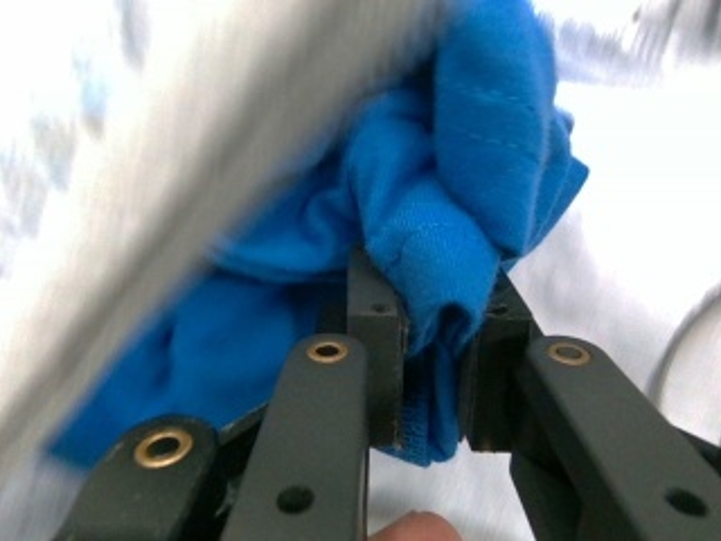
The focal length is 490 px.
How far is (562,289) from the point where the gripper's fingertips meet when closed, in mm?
90

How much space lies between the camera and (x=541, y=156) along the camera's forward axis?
83 mm

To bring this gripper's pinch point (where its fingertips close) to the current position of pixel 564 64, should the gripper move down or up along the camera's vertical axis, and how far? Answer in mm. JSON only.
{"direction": "up", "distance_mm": 123}

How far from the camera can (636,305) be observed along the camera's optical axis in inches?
7.14

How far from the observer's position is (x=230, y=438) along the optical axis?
0.065m

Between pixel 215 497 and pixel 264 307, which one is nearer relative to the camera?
pixel 215 497

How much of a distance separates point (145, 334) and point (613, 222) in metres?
0.186

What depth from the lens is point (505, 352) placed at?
79mm

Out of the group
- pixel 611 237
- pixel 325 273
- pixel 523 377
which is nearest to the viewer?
pixel 523 377

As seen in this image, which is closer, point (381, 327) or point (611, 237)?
point (381, 327)

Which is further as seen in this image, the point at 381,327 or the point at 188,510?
the point at 381,327

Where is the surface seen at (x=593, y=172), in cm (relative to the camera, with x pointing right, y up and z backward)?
(10.8, 4.5, -22.3)

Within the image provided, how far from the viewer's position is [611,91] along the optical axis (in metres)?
0.267

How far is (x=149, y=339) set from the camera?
0.388 ft

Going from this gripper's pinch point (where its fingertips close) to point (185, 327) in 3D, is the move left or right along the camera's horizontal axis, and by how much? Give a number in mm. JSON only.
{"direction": "left", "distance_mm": 54}

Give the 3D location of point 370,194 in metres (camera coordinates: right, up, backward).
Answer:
(0.002, 0.014, -0.091)

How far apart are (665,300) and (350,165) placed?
15.3cm

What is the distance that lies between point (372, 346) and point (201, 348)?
5.4 cm

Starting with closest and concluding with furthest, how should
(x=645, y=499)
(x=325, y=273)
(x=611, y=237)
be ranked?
(x=645, y=499) < (x=325, y=273) < (x=611, y=237)

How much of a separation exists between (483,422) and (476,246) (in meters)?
0.030

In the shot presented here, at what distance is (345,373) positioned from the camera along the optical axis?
6.9 centimetres

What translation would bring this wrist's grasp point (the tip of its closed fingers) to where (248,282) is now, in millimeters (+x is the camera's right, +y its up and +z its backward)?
(-39, 3, -9)

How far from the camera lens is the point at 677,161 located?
24.3 cm

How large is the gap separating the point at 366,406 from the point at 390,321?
0.055 ft

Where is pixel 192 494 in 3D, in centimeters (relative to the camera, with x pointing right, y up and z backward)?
(-1.8, -2.4, -5.2)

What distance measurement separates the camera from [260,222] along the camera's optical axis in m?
0.114

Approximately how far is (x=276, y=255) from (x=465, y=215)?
0.045m
